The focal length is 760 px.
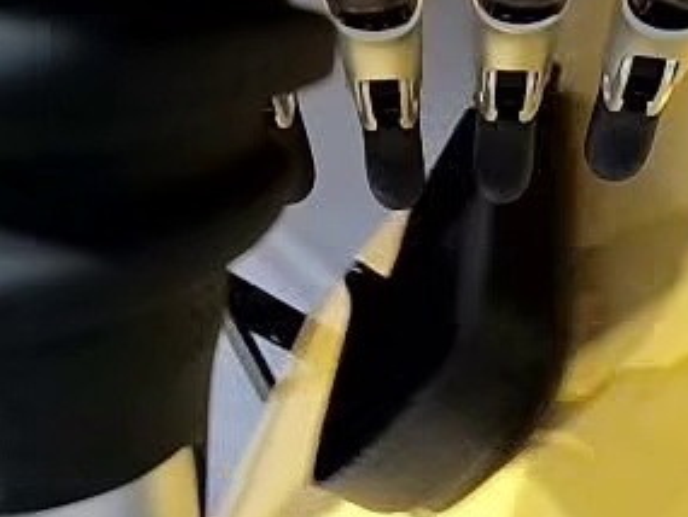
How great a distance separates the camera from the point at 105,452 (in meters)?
0.07

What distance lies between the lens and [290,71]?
65 millimetres

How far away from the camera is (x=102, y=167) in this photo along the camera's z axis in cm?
5.8

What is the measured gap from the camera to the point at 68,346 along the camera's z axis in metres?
0.06

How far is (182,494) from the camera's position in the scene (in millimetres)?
81

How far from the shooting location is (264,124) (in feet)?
0.22

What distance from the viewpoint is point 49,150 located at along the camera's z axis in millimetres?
56

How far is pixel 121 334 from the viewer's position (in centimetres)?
6.5

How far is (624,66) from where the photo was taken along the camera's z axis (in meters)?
0.15
